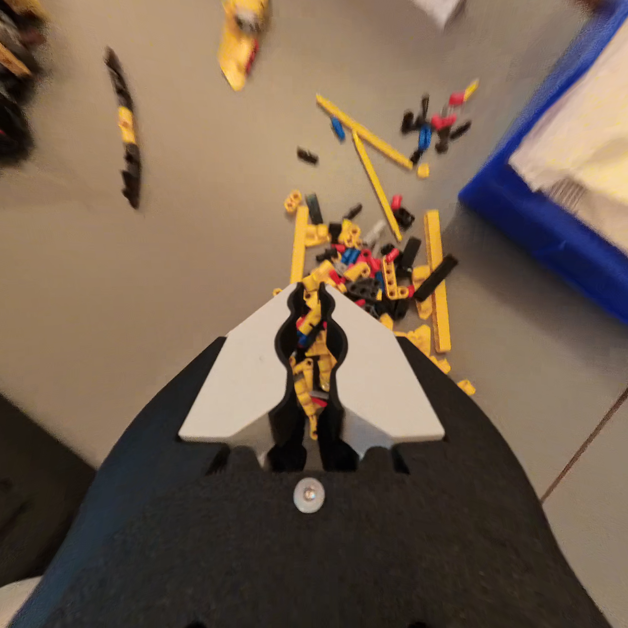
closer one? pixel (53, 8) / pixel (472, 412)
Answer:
pixel (472, 412)
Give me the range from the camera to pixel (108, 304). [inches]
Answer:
7.5
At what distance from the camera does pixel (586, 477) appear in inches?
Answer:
7.8
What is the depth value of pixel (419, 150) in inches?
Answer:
7.5
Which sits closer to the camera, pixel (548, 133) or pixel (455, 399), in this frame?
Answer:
pixel (455, 399)
